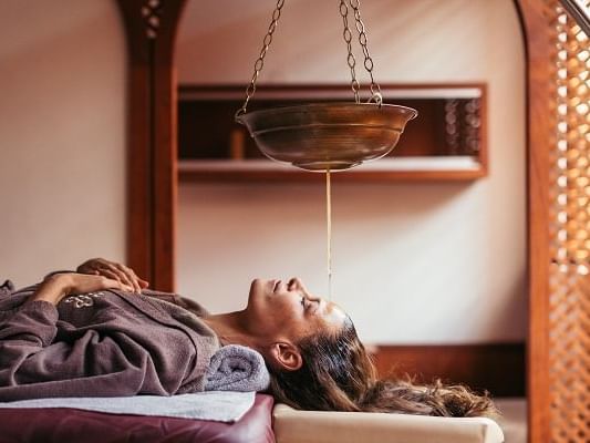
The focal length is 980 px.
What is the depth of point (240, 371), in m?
2.615
